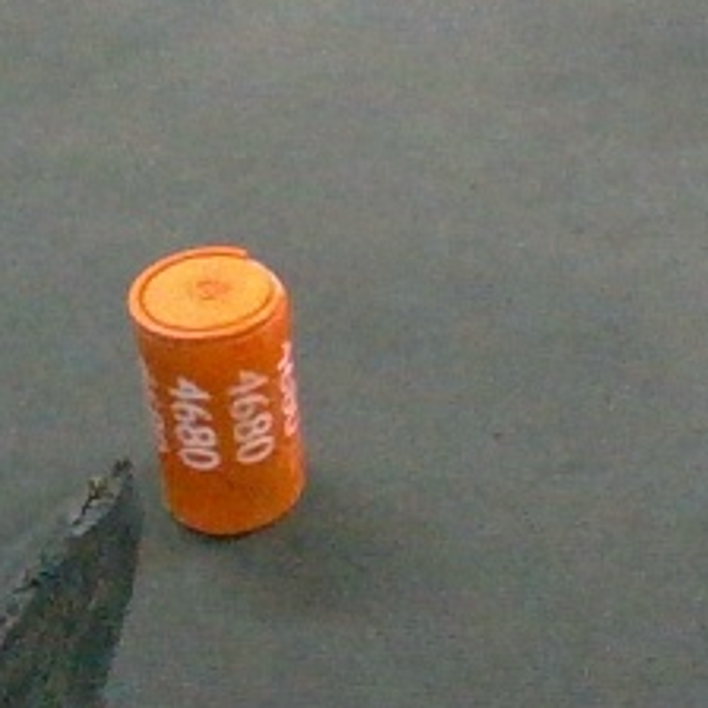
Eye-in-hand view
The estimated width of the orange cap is 4.3 cm.
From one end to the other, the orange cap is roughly 9.2 cm.
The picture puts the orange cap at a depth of 36.7 cm.
